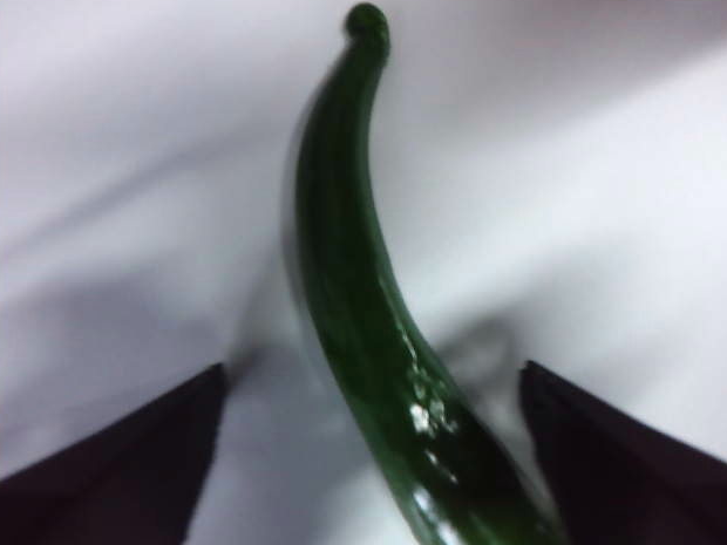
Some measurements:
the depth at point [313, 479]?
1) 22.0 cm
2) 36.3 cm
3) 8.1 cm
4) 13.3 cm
4

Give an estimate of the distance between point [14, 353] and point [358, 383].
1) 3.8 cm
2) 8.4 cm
2

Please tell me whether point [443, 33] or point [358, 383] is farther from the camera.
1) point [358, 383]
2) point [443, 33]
2

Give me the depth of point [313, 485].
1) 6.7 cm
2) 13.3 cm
2

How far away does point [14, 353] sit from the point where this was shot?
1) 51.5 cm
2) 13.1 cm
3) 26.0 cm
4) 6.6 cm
2

